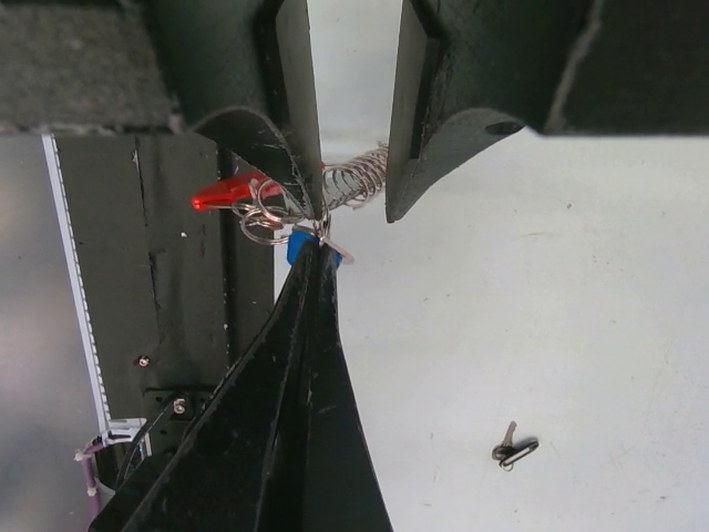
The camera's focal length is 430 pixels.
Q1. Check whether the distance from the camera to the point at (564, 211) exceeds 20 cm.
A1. Yes

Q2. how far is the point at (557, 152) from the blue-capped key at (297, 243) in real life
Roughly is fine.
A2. 28 cm

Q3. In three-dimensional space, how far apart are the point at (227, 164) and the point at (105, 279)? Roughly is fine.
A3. 14 cm

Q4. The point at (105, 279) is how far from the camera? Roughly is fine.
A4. 36 cm

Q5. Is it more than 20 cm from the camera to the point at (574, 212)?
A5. Yes

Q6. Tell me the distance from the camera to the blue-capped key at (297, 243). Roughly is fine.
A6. 15 cm

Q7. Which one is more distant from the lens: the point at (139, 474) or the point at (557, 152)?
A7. The point at (557, 152)

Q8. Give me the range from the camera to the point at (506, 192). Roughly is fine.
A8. 36 cm

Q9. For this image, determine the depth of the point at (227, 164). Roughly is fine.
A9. 34 cm

